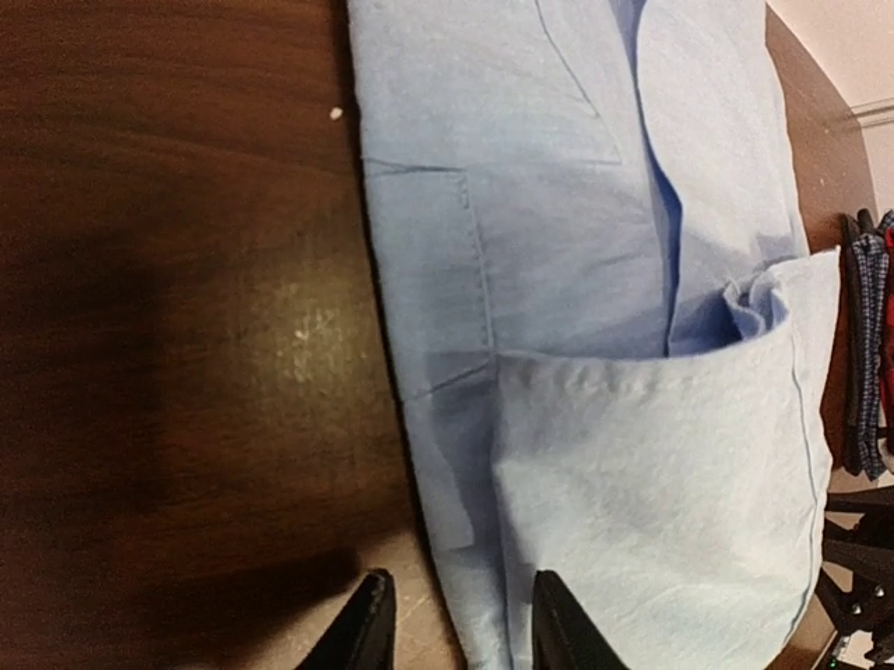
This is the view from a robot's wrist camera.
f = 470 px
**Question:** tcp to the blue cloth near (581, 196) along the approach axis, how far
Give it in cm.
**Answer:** 5.9 cm

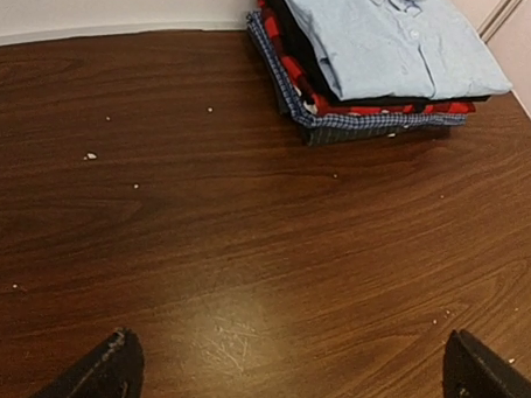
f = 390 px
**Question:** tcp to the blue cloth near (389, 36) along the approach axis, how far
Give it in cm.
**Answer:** 35.1 cm

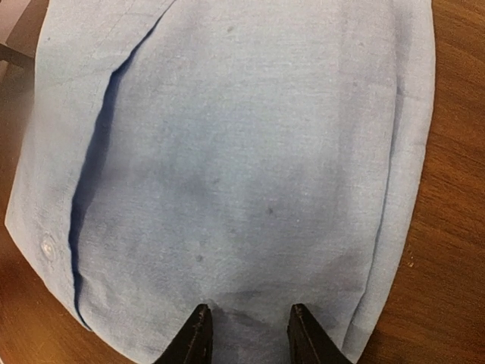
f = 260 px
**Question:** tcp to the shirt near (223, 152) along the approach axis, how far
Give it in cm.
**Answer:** 3.7 cm

